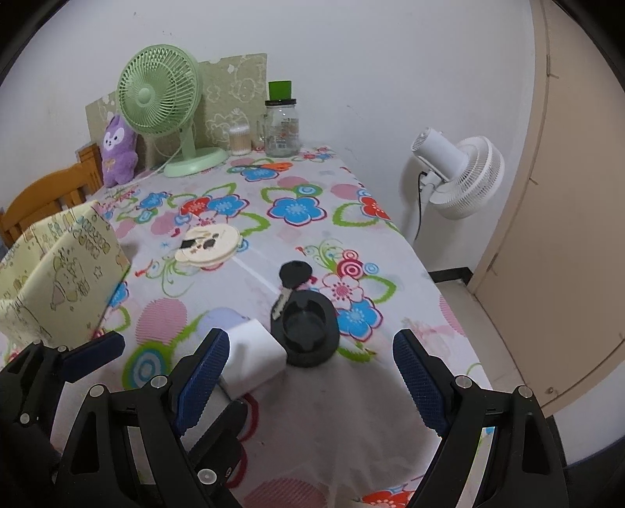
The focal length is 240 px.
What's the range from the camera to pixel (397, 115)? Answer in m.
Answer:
~0.592 metres
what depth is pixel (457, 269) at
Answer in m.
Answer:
~1.143 metres
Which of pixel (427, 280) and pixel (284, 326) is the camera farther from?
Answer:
Pixel (427, 280)
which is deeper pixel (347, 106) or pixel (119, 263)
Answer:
Pixel (347, 106)
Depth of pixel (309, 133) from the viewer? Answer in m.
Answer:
~0.610 metres
